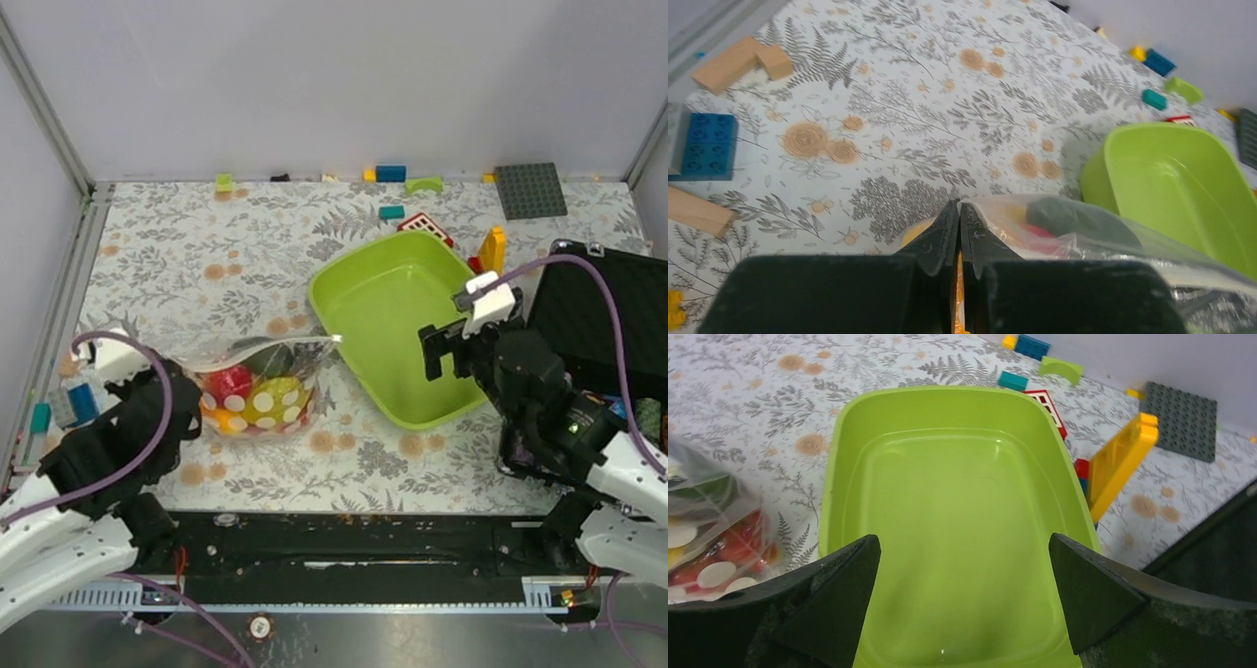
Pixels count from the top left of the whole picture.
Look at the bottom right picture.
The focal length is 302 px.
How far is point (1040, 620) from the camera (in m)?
0.349
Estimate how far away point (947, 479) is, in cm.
42.5
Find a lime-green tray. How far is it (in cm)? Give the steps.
Pixel: (835, 473)
Opposite edges: (819, 526), (1092, 526)
Span in pixels = 1092 − 819 = 273 px
True span ≈ 28.2 cm
Distance = focal length × true span / span in pixels = 302 × 28.2 / 273 = 31.2 cm
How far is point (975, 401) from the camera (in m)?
0.418
